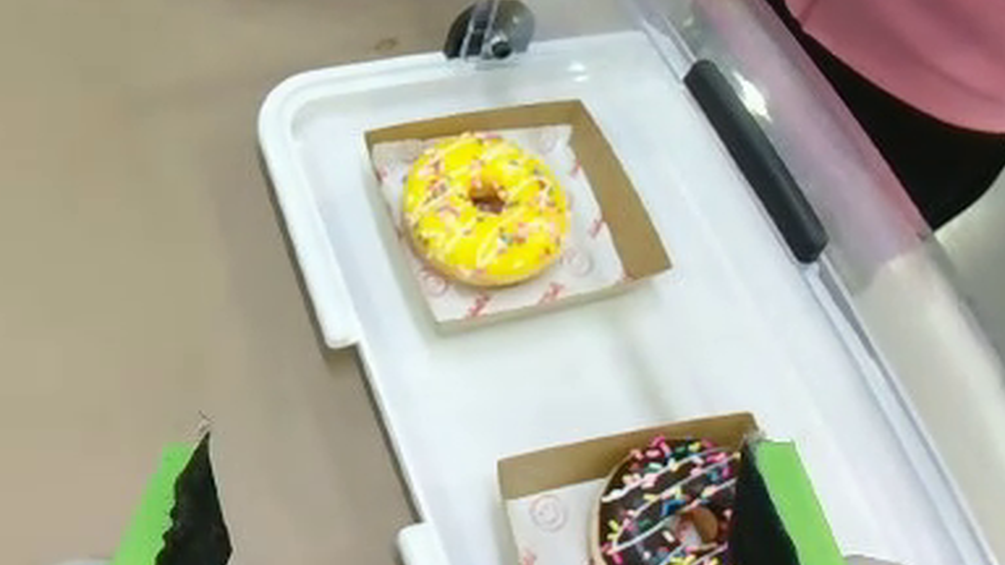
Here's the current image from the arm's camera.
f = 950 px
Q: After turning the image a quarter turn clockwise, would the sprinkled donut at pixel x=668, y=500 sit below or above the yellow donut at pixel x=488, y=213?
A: Below.
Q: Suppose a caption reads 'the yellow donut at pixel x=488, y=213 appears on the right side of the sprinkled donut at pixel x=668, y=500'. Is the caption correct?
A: No.
